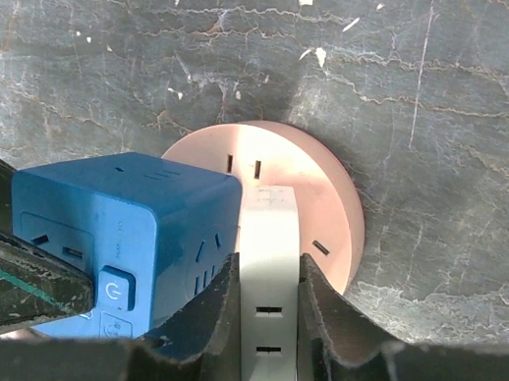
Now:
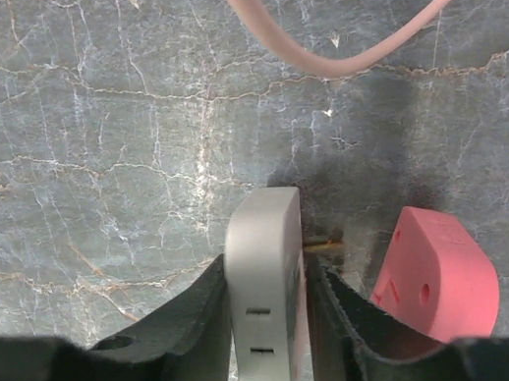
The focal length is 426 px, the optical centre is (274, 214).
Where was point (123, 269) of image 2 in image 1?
out of view
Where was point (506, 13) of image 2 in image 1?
out of view
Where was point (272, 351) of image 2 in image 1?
moved
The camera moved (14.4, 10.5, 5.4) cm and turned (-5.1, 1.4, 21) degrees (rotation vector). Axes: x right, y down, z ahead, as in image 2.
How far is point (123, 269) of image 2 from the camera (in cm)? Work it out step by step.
In image 1: out of view, so can't triangulate
Estimated depth ~ 19.7 cm
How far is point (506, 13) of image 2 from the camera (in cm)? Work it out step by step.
In image 1: out of view, so can't triangulate
Estimated depth ~ 12.9 cm
